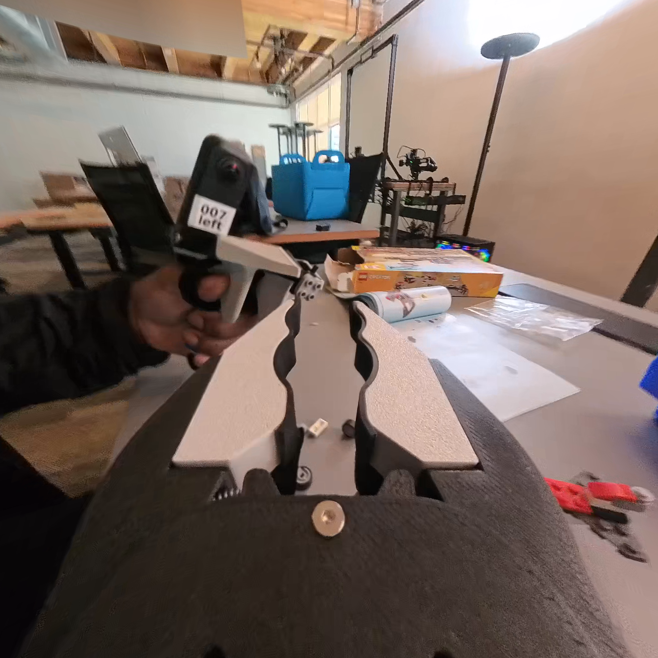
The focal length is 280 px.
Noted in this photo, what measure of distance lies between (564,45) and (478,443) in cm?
341.7

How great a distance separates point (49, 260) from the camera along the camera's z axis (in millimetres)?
3446

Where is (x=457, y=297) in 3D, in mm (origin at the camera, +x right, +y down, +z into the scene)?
(234, -58, 501)

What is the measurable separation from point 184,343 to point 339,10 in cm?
550.5

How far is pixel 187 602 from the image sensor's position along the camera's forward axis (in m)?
0.04

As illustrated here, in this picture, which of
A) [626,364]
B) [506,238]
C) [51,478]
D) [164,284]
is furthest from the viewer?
[506,238]

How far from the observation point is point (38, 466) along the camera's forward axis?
1.02 meters

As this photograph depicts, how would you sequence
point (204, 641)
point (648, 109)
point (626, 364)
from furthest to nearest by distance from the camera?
point (648, 109) > point (626, 364) > point (204, 641)

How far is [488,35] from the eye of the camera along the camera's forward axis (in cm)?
254.3

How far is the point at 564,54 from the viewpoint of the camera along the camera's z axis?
2084 mm

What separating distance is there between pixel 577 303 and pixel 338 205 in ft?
4.03

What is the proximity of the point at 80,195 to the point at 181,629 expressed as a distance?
4.60m

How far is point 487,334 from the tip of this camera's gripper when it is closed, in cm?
31.5

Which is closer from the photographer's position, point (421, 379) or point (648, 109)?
point (421, 379)

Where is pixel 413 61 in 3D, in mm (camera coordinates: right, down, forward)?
(1034, -3271, 3380)

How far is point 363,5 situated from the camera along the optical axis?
3722mm

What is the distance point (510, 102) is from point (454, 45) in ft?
3.34

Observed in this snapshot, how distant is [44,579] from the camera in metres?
0.15

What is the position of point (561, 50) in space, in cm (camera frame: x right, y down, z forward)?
(176.5, -211.1, 209.3)

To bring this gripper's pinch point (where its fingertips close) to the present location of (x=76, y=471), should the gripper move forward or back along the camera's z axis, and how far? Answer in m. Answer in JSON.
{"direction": "forward", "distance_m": 0.853}

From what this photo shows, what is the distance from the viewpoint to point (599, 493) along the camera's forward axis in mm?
148

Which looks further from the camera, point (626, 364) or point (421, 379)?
point (626, 364)

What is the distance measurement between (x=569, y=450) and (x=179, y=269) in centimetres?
34.0

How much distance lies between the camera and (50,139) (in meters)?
4.62

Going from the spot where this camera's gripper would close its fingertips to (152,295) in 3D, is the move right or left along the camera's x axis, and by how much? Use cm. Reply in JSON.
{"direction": "left", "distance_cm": 15.3}

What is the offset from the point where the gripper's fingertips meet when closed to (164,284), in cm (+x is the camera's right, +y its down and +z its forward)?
(-13.6, -2.2, 7.8)

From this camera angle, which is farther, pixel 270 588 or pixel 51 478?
pixel 51 478
